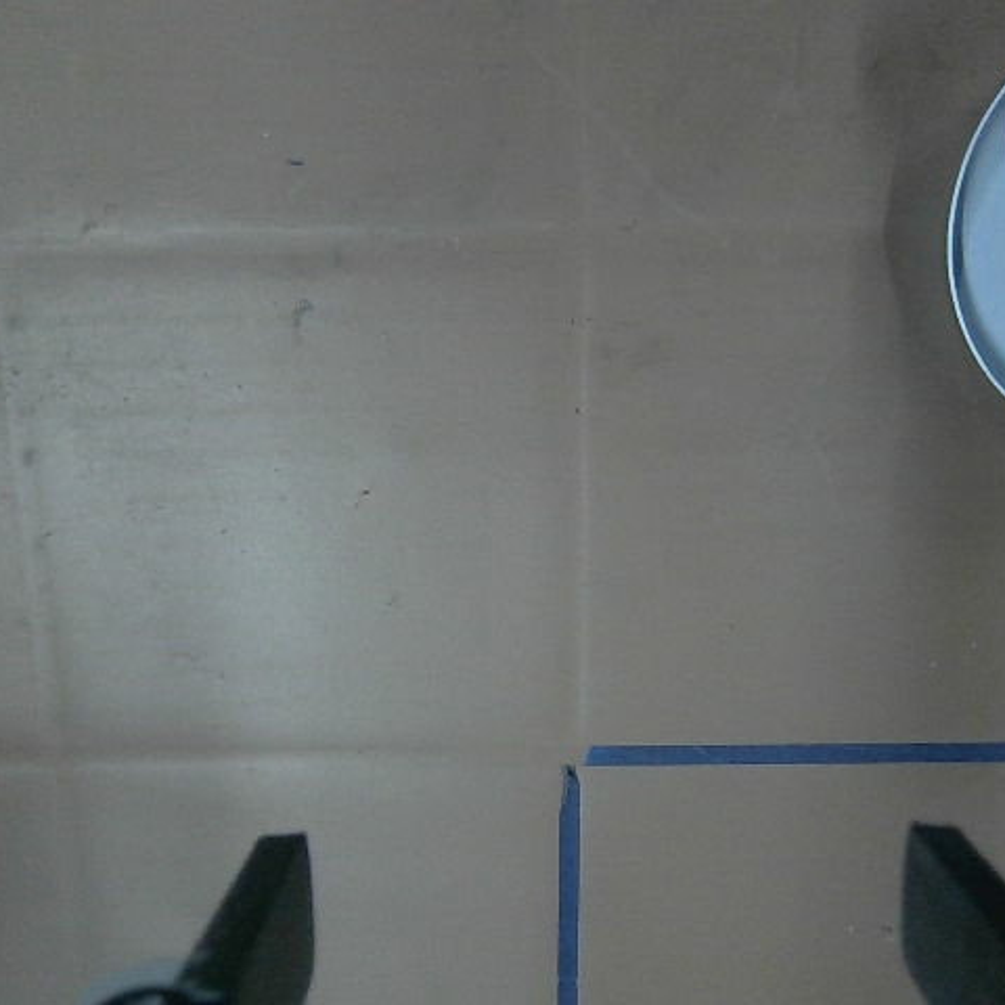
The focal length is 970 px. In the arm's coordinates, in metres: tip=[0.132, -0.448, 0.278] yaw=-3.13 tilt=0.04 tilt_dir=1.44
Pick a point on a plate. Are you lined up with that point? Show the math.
Plate: at (976, 275)
Where the gripper would land: (561, 538)
Gap right in the image ≈ 0.174 m
Gap up in the image ≈ 0.110 m
Image right, in the arm's axes = (cos(yaw), sin(yaw)) = (cos(-3.13), sin(-3.13)) = (-1.000, -0.012)
Image up, in the arm's axes = (-sin(yaw), cos(yaw)) = (0.012, -1.000)
Move = gap right * image right + gap up * image up = 0.174 * (-1.000, -0.012) + 0.110 * (0.012, -1.000) = (-0.173, -0.112) m
Goal = tip + move = (0.132, -0.448) + (-0.173, -0.112) = (-0.041, -0.560) m
Length of the move = sqrt((-0.173)^2 + (-0.112)^2) = 0.206 m
Lined up (within 0.02 m)? 0.206 >= 0.02, so no
